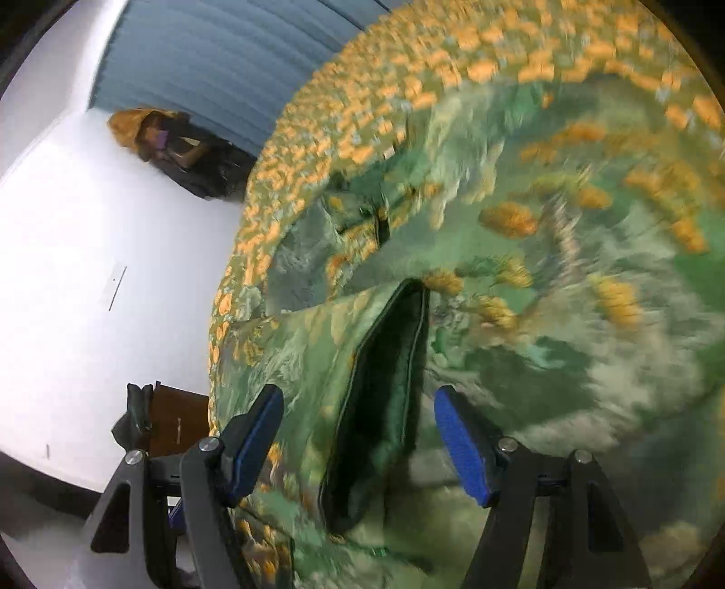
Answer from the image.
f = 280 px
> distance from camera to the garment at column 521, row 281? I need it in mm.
Around 111 millimeters.
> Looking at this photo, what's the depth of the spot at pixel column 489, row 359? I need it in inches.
The camera is 4.3 inches from the spot at pixel column 489, row 359.
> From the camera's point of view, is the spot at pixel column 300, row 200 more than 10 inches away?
yes
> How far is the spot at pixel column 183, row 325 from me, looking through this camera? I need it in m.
It's about 1.599 meters away.
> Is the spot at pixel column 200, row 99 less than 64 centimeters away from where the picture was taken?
no
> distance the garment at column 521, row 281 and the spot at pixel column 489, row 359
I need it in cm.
Best guess: 3.9 centimeters.
